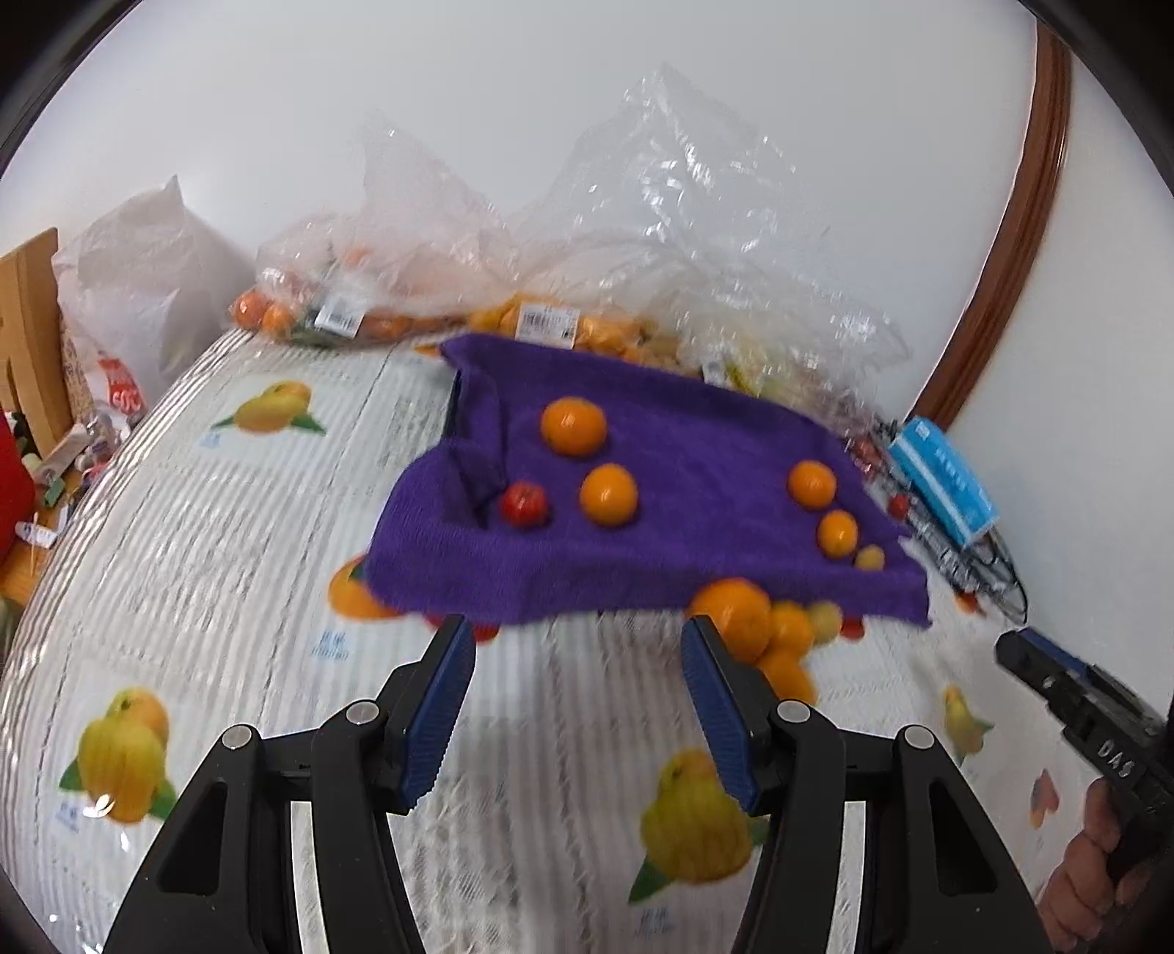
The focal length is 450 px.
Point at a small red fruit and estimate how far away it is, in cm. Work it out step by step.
Location: (523, 505)
Edges: (499, 504), (548, 504)
Span in pixels = 548 - 499 = 49 px
Physical span ~ 2.5 cm
Depth = focal length * physical span / span in pixels = 450 * 2.5 / 49 = 23.0 cm
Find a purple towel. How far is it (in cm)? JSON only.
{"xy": [711, 459], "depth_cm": 34.5}
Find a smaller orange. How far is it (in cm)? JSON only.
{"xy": [813, 481], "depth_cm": 32.1}
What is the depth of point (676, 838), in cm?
14.3
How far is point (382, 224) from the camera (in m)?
0.255
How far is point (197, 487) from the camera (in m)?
0.191
